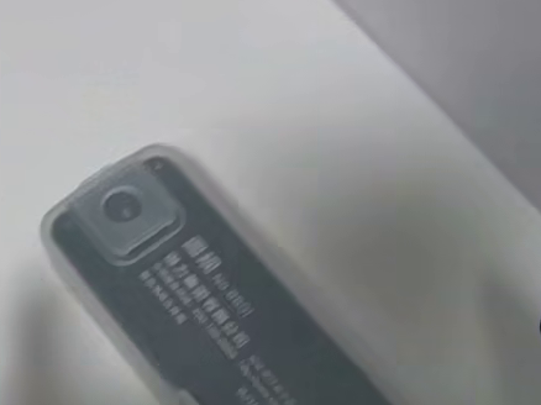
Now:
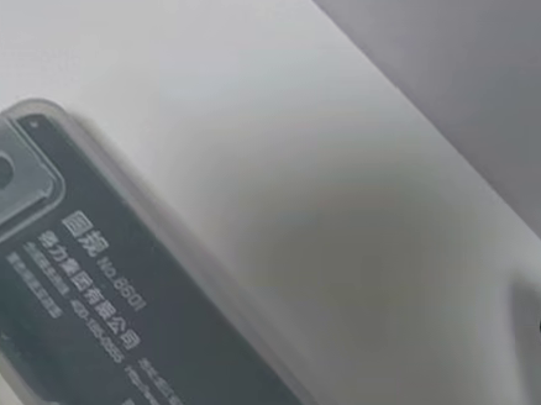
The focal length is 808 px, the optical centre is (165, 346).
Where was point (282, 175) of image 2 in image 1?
[355, 197]
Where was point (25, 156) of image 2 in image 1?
[151, 191]
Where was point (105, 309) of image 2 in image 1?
[220, 315]
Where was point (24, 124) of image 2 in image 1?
[149, 165]
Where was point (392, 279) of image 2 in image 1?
[451, 285]
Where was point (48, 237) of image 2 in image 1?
[172, 258]
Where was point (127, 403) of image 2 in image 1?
[240, 390]
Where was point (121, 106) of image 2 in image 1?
[216, 140]
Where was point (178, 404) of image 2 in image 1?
[281, 391]
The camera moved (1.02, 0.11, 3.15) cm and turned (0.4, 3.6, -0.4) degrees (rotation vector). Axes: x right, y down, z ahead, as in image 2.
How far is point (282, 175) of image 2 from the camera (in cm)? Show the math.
In image 1: (355, 197)
Lens distortion: small
With the camera's turn undone = (355, 197) rotated by (-0.4, -3.6, 0.4) degrees = (303, 206)
Shift in y = 206 - 175 = 31 px
Pixels from centre = 206 - 346 = -140 px
Depth = (focal length * move down - pixels from centre * move ahead) / shift = (808 * 0.11 - (-140) * 3.15) / 31 = (88.88 - (-441)) / 31 = 529.88 / 31 = 17.1 cm
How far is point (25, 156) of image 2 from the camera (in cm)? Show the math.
In image 1: (151, 191)
Lens distortion: small
With the camera's turn undone = (151, 191) rotated by (-0.4, -3.6, 0.4) degrees = (101, 196)
Shift in x = 101 - 25 = 76 px
Pixels from centre = 101 - 165 = -64 px
Depth = (focal length * move right - pixels from centre * move ahead) / shift = (808 * 1.02 - (-64) * 3.15) / 76 = (824.16 - (-201.6)) / 76 = 1025.76 / 76 = 13.5 cm
